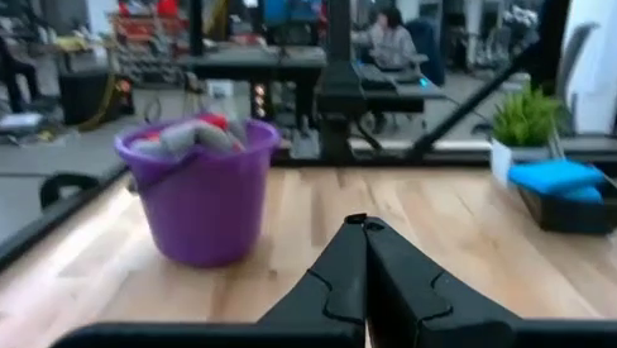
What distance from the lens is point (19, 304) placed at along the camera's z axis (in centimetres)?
38.3

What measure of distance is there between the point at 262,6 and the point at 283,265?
762 mm

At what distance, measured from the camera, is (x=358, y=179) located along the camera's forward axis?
0.680 metres

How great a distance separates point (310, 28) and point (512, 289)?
44.60 inches

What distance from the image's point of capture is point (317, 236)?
0.499 metres

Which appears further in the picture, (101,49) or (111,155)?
(101,49)

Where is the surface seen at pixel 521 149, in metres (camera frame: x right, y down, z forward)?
(0.329, -0.037, 0.616)

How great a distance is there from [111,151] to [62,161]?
1.181 ft

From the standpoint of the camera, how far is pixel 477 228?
515mm

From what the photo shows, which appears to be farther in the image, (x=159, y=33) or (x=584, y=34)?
(x=159, y=33)

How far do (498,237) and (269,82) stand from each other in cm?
82.5

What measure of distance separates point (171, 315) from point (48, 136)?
3919 mm

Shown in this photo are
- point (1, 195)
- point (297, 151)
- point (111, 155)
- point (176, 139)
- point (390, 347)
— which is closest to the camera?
point (390, 347)

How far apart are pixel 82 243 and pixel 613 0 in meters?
4.231

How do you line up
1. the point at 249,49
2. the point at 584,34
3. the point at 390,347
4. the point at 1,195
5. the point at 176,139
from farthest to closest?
the point at 1,195 → the point at 584,34 → the point at 249,49 → the point at 176,139 → the point at 390,347

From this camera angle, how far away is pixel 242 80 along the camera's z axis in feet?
3.869

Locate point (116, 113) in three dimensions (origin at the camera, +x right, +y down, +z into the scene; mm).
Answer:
(-1936, -617, 4193)

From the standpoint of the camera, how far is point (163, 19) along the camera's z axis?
15.357ft

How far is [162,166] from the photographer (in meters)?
0.361

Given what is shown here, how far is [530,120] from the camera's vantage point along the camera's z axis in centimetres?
60.3

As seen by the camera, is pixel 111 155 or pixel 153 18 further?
pixel 153 18

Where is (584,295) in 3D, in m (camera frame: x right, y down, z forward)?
(0.267, 0.117, 0.385)

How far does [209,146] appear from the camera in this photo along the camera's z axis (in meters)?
0.361
